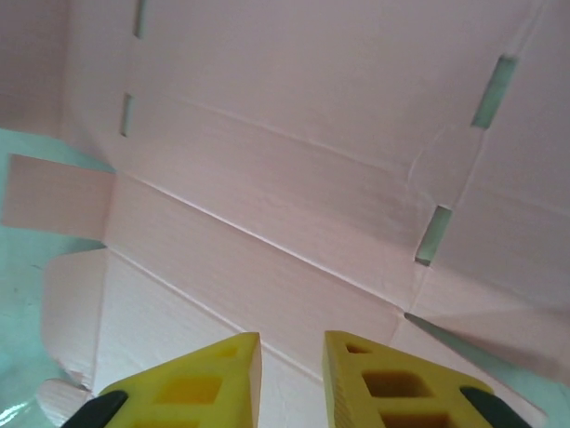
Give the depth of the creased sheet at 298,129 relative to the camera. Answer: 0.133 m
the depth at the spot at 77,180? Answer: 0.181 m
Which sits in front relative to the camera, the spot at 484,288 or the spot at 253,374? Answer: The spot at 253,374
